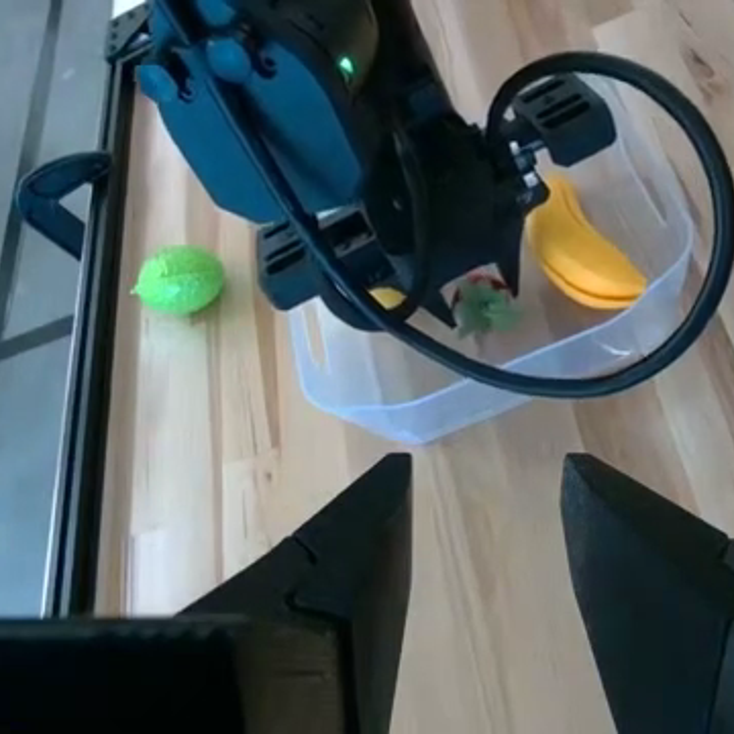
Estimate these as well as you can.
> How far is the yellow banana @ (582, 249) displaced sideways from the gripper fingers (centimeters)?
Right by 6.4 cm.
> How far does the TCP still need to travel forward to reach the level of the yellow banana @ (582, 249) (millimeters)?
About 251 mm.
